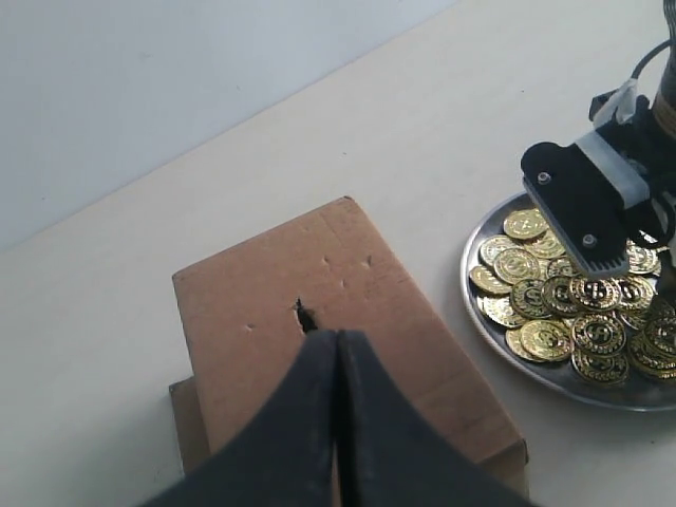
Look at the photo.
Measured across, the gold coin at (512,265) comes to 34 mm.
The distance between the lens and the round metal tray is 323 mm.
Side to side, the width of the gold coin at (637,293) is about 23 mm.
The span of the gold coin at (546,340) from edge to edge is 32 mm.
